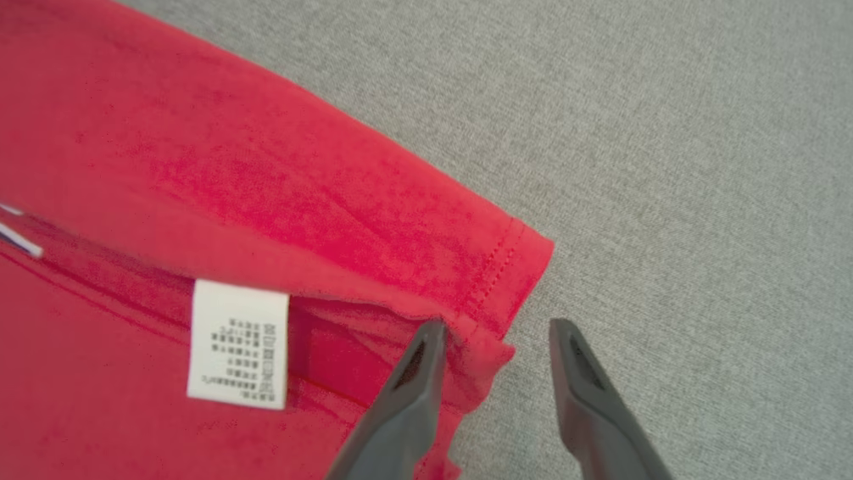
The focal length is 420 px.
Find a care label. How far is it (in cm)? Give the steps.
Pixel: (236, 342)
Endpoints: (235, 404), (243, 286)
Apparent span = sqrt((243 - 235)^2 + (404 - 286)^2) = 118 px
True span ≈ 3.6 cm
Distance from the camera = focal length * true span / apparent span = 420 * 3.6 / 118 = 12.8 cm
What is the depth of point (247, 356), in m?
0.12
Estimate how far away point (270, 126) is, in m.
0.14
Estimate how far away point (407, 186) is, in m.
0.14
